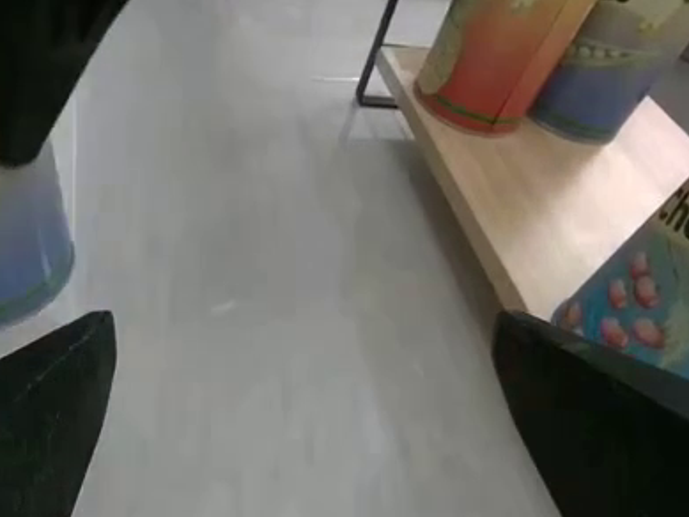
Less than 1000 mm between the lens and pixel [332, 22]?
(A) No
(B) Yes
(B)

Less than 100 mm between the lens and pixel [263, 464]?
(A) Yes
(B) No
(B)

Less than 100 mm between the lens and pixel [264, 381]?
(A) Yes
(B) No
(B)

